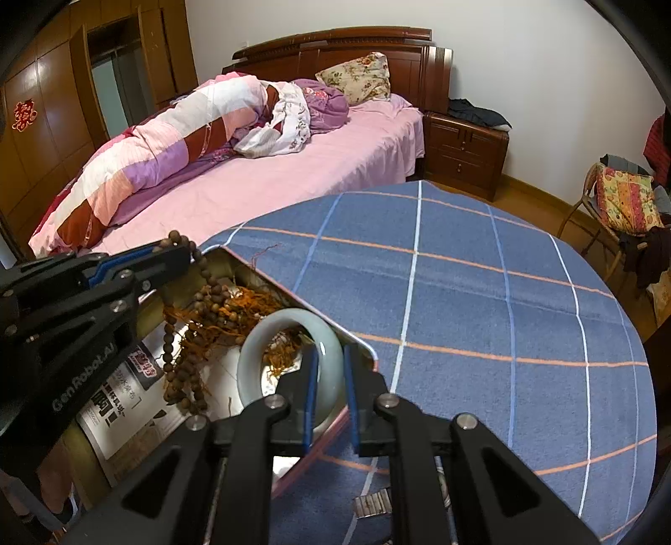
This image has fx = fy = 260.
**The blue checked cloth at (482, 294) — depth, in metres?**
~0.191 m

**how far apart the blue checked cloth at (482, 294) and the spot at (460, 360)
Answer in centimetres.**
~6.8 cm

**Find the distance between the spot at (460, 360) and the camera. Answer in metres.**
~0.160 m

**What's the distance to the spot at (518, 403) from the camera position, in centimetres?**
~13.1 cm

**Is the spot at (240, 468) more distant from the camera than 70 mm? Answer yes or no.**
no

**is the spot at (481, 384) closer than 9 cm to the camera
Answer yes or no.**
no

